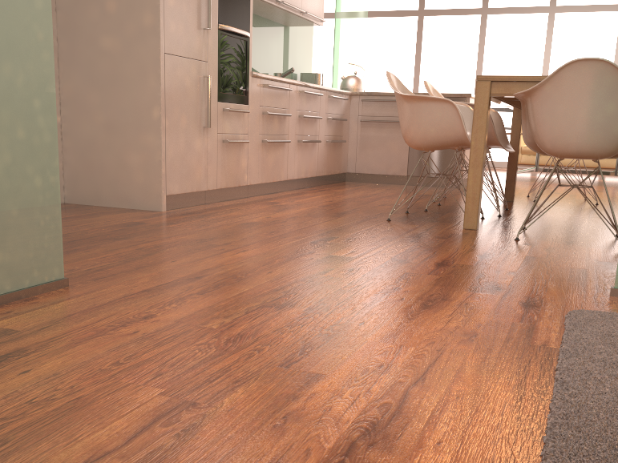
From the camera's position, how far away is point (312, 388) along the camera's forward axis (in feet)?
4.52

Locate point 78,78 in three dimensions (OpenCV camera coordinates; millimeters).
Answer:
(-1380, -909, 4341)

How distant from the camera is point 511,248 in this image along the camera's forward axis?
3.30 m

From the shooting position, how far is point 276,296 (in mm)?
2158

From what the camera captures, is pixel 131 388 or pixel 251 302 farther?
pixel 251 302

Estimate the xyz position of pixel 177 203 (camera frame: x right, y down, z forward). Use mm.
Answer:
(-816, -173, 4422)

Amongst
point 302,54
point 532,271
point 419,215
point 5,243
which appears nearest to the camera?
point 5,243

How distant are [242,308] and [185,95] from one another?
268 cm

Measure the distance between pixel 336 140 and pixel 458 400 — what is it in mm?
5706

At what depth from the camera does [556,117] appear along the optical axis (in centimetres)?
346

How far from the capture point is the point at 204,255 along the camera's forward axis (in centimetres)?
281

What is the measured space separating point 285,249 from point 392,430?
188 cm

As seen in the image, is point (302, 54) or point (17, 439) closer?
point (17, 439)

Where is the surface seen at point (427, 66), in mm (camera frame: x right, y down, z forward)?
(1967, -2723, 12129)

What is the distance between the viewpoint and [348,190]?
6.35m

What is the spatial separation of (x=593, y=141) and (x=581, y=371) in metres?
2.20

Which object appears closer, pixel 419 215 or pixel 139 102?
pixel 139 102

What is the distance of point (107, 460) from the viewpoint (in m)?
1.04

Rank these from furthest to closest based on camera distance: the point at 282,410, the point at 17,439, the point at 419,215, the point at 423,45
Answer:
the point at 423,45, the point at 419,215, the point at 282,410, the point at 17,439

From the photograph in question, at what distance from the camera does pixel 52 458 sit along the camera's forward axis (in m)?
1.04

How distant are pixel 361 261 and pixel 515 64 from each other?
973 centimetres

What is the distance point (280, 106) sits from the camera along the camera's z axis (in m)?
5.75

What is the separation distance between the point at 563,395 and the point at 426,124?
9.47ft
